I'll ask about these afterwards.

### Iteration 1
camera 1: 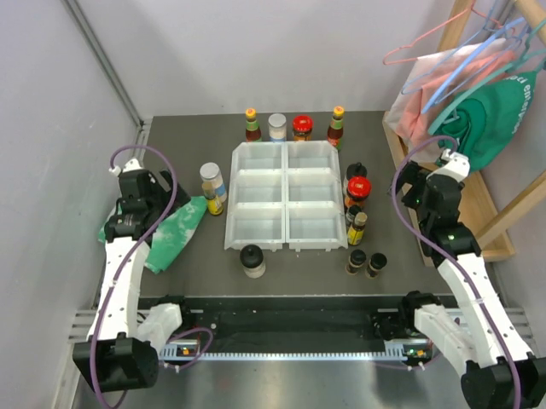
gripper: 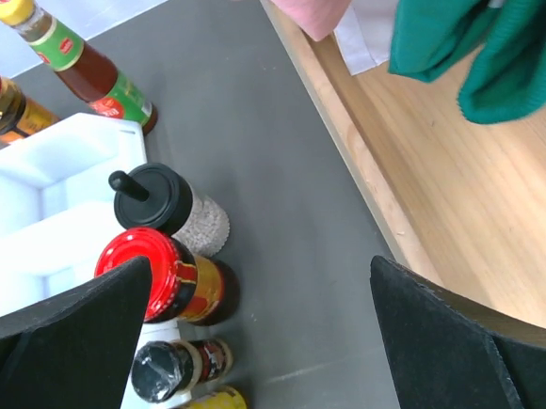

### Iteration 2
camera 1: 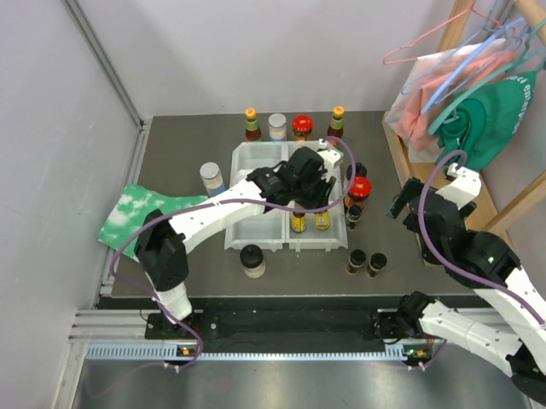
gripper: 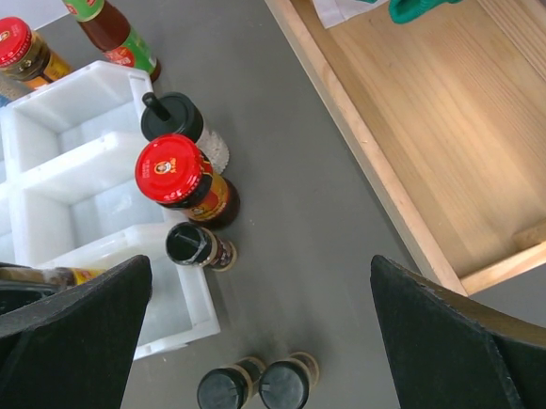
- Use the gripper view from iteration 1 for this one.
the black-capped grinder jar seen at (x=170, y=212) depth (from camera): 29 centimeters.
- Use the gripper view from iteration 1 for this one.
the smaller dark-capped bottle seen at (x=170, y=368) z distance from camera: 25 centimeters.
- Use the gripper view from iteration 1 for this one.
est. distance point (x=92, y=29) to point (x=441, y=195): 53 centimeters.
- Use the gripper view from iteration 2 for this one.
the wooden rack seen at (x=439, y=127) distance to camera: 43 centimeters.
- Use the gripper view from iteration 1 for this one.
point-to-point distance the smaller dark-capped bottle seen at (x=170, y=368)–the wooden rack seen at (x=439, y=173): 28 centimeters.
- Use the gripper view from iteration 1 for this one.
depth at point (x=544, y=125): 34 centimeters.
